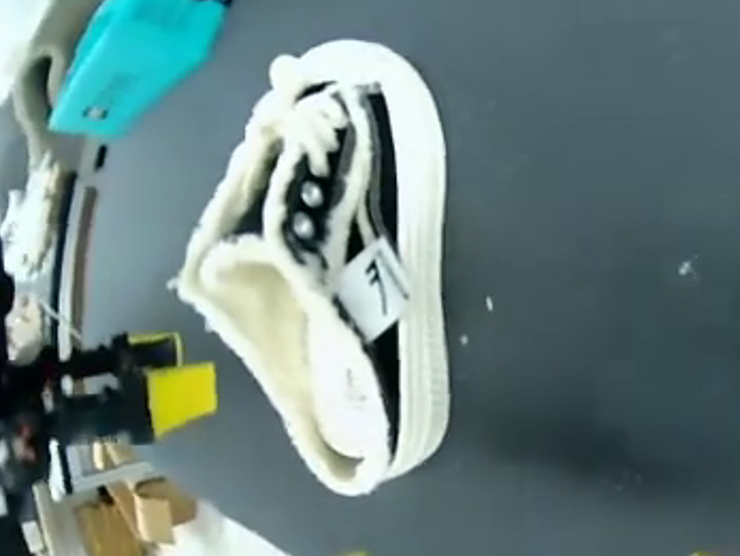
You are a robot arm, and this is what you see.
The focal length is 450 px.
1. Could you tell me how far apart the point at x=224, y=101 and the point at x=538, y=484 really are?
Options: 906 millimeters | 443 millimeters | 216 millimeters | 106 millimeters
443 millimeters
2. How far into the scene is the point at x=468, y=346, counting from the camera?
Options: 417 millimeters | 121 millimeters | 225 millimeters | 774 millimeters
225 millimeters
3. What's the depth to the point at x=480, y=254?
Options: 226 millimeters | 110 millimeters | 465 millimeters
226 millimeters
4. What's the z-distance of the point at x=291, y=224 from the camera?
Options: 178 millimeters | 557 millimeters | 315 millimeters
178 millimeters
